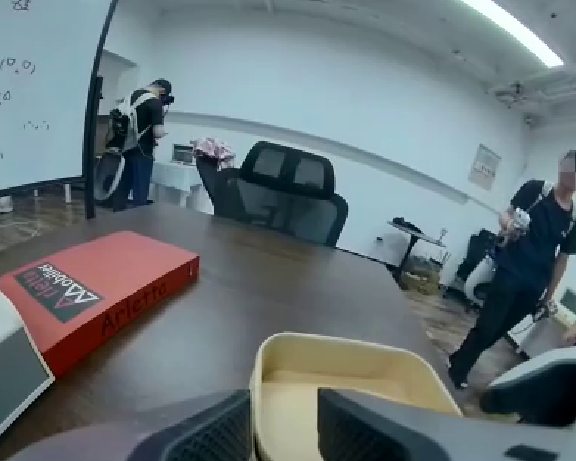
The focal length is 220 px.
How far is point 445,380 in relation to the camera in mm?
227

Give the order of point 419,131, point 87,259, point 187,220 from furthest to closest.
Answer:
point 419,131 → point 187,220 → point 87,259

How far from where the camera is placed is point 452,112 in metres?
2.450

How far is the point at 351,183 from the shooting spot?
2.840 meters

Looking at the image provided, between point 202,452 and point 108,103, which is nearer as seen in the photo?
point 202,452

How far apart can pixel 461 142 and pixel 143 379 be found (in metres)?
3.625

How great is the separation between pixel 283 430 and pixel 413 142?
321.2 cm

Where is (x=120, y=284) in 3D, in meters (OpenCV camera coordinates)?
(-0.194, 0.055, 0.213)

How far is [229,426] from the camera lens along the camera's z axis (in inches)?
2.67

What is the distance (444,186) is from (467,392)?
2479mm

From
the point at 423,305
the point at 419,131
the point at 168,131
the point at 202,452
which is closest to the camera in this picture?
the point at 202,452

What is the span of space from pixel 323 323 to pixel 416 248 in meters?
3.117

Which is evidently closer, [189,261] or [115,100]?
[189,261]

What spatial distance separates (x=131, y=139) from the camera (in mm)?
1661

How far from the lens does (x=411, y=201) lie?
277.6cm

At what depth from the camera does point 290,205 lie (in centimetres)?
84.5

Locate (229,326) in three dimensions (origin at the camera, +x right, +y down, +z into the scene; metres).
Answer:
(-0.073, 0.116, 0.248)

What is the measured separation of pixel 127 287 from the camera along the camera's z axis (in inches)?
8.32

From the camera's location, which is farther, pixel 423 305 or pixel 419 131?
pixel 419 131

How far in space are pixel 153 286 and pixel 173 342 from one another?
7.9 centimetres

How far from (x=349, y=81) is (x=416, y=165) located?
4.311 ft

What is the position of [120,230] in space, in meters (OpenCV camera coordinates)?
(-0.380, -0.015, 0.438)

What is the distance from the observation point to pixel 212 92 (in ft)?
9.031
